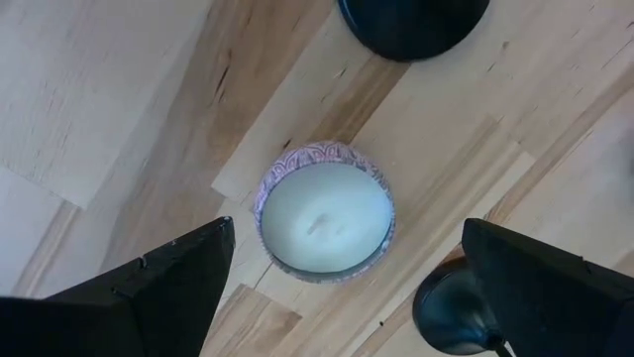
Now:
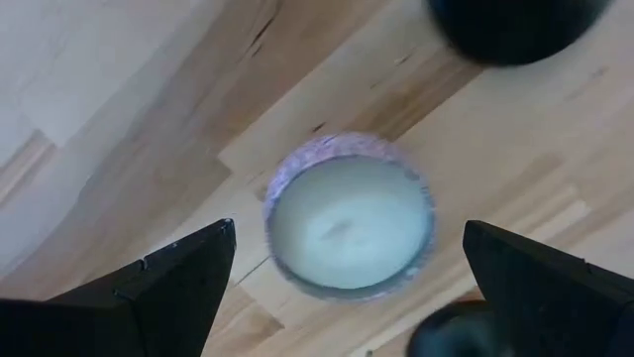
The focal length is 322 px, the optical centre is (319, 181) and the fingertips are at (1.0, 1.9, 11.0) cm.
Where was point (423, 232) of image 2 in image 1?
[387, 211]
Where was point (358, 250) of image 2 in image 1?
[339, 237]
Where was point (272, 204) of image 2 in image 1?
[258, 216]
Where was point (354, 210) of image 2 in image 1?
[328, 206]
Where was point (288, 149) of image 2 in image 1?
[265, 167]
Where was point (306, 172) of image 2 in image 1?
[278, 184]
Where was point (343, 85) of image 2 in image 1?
[297, 105]
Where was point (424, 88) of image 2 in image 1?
[365, 91]
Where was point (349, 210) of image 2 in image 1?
[324, 206]
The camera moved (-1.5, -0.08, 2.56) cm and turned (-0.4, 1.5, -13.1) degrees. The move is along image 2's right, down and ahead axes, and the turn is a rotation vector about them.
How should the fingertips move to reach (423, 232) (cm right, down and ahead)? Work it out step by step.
Match in image 1: (387, 211)
Lens distortion: small
Corrected for the turn = (387, 211) rotated by (0.4, -1.5, 13.1) degrees = (370, 222)
Disparity in x = 370 - 423 = -53 px
Pixels from centre = 370 - 319 = 51 px
Depth = (focal length * move right - pixels from centre * move ahead) / disparity = (322 * (-1.5) - 51 * 2.56) / (-53) = (-483 - 130.56) / (-53) = -613.56 / (-53) = 11.6 cm
Right of the camera = (x - centre x) * depth / focal length = (423 - 319) * 11.6 / 322 = 3.7 cm
Down from the camera = (y - centre y) * depth / focal length = (232 - 181) * 11.6 / 322 = 1.8 cm
Offset = (right, down, depth) - fingertips = (3.7, 1.8, 11.6) - (1.0, 1.9, 11.0) = (2.7, -0.1, 0.6) cm
Between the fingers? maybe
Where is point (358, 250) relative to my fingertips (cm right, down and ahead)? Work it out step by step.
Match in image 1: (339, 237)
Lens distortion: small
Corrected for the turn = (339, 237) rotated by (0.4, -1.5, 13.1) degrees = (318, 237)
Disparity in x = 318 - 358 = -40 px
Pixels from centre = 318 - 319 = -1 px
Depth = (focal length * move right - pixels from centre * move ahead) / disparity = (322 * (-1.5) - (-1) * 2.56) / (-40) = (-483 - (-2.56)) / (-40) = -480.44 / (-40) = 12.0 cm
Right of the camera = (x - centre x) * depth / focal length = (358 - 319) * 12.0 / 322 = 1.5 cm
Down from the camera = (y - centre y) * depth / focal length = (250 - 181) * 12.0 / 322 = 2.6 cm
Offset = (right, down, depth) - fingertips = (1.5, 2.6, 12.0) - (1.0, 1.9, 11.0) = (0.5, 0.7, 1.0) cm
Between the fingers? maybe
